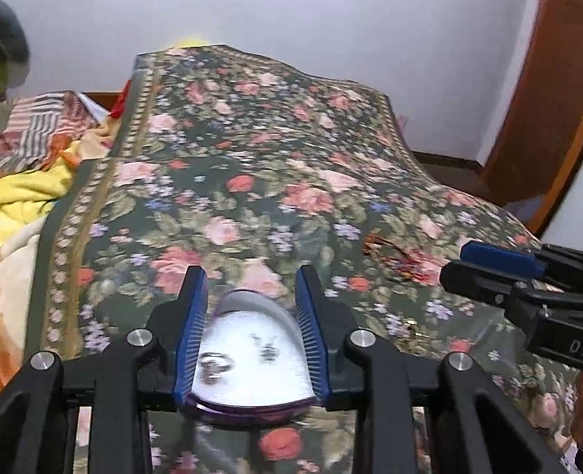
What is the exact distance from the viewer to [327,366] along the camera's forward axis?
0.076 meters

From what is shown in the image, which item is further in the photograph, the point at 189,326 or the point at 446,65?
the point at 446,65

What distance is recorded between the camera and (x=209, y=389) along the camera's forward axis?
186mm

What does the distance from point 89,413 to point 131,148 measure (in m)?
0.451

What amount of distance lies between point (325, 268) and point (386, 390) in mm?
262

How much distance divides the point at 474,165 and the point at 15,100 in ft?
9.092

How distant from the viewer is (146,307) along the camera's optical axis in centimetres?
24.3

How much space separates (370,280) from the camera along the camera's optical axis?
33.6 cm

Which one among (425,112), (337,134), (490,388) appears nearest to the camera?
(490,388)

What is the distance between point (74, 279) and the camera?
0.805 feet

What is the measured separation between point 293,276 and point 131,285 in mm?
147

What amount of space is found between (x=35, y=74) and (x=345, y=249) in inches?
68.32

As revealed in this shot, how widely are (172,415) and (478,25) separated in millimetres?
2275

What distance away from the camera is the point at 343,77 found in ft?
5.241

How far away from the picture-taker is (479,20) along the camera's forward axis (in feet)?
4.821

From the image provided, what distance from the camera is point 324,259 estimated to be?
33.2cm

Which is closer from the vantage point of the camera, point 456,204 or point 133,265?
point 133,265

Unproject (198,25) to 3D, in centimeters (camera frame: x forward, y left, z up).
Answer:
(124.8, 40.9, 96.2)

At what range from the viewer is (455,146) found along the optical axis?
2116mm

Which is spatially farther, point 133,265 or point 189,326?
point 133,265

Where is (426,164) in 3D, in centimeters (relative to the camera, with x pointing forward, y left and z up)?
(211.6, -94.5, 47.0)

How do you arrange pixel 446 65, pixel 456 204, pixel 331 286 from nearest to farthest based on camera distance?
1. pixel 331 286
2. pixel 456 204
3. pixel 446 65

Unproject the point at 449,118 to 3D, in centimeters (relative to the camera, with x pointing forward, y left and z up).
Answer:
(192.9, -107.6, 74.2)
